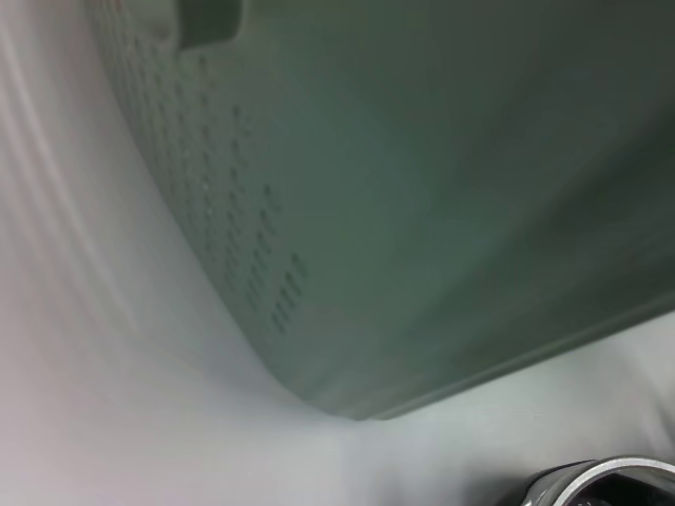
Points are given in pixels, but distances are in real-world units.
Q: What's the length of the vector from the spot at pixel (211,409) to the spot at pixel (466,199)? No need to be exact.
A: 15 centimetres
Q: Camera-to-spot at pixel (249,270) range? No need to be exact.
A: 15 centimetres
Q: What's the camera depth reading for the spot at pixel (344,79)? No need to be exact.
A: 7 centimetres
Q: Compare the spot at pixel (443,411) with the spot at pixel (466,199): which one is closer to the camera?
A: the spot at pixel (466,199)
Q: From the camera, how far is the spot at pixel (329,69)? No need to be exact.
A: 8 centimetres
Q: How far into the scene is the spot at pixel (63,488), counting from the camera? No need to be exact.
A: 18 centimetres
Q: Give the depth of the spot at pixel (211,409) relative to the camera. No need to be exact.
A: 20 centimetres
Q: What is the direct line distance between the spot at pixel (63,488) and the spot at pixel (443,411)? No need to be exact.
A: 12 centimetres
